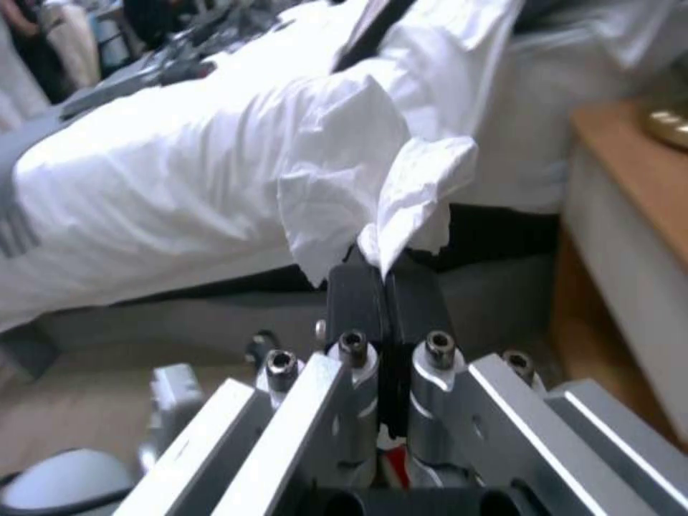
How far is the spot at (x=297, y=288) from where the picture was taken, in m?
0.782 metres
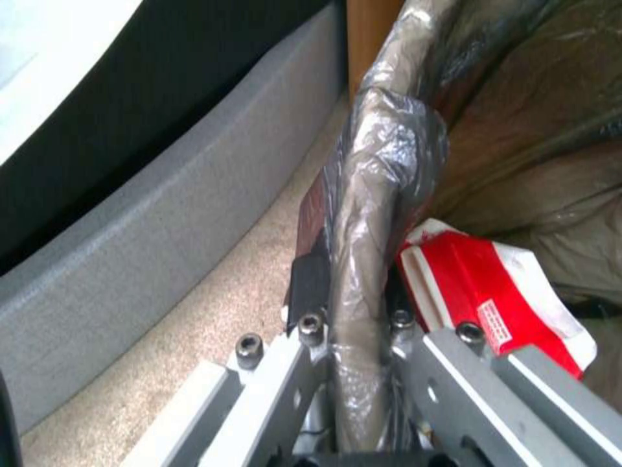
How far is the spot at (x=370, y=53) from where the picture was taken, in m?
0.580 metres
